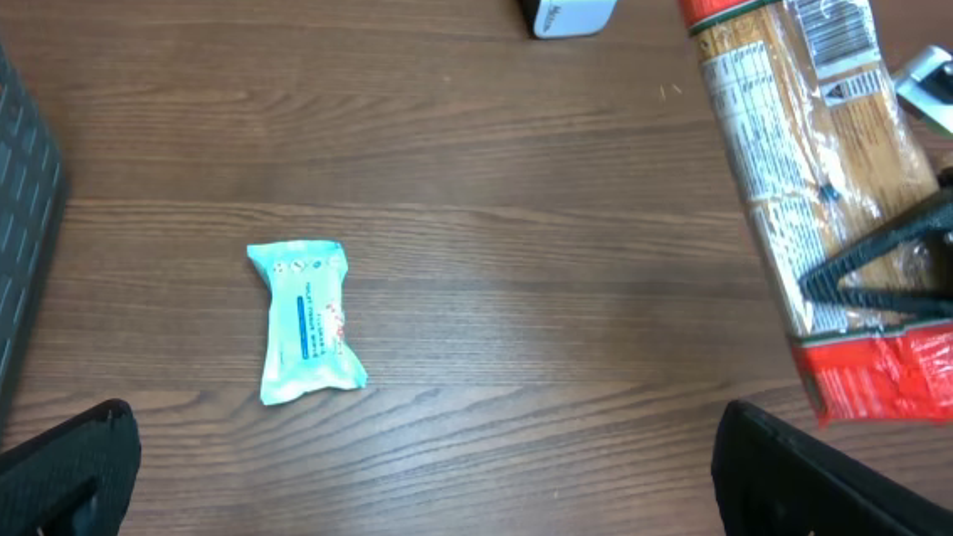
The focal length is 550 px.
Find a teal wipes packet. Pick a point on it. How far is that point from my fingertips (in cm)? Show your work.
Where the fingertips would meet: at (411, 431), depth ≈ 9.5 cm
Teal wipes packet: at (311, 363), depth ≈ 39.8 cm
Ahead = object depth − fingertip depth = 39.8 − 9.5 = 30.3 cm
Right of the fingertips ≈ -7.6 cm
Down from the fingertips ≈ 5.8 cm
Total distance = √(ahead² + right² + down²) = √(30.3² + (-7.6)² + 5.8²) = 31.8 cm
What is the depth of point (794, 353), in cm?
30.4
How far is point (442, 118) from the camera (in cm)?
54.2
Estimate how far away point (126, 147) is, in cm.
48.8
